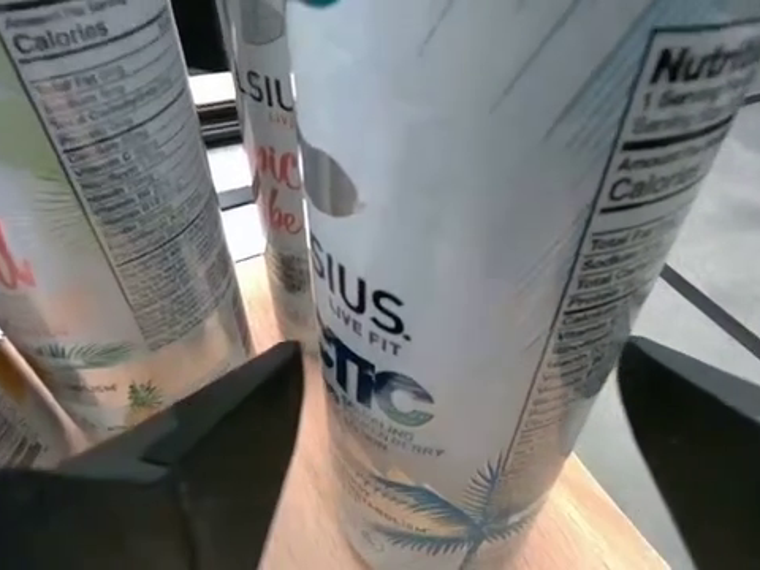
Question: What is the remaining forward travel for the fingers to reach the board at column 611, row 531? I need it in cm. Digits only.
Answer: 1.6

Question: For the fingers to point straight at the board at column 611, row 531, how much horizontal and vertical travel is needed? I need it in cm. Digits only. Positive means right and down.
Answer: (+4.7, +6.2)

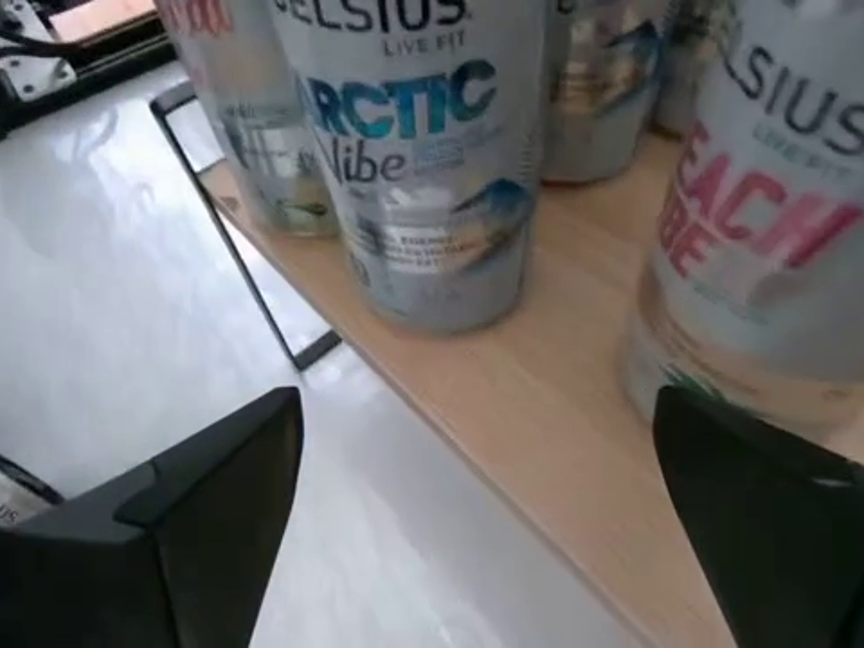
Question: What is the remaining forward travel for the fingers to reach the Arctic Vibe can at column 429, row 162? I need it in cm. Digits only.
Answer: 2.6

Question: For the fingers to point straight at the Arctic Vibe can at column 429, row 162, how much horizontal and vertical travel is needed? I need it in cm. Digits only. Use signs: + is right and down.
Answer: (-1.0, -4.5)

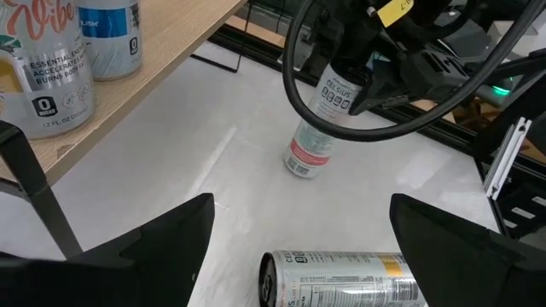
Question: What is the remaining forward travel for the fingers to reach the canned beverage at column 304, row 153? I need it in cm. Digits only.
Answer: 23.3

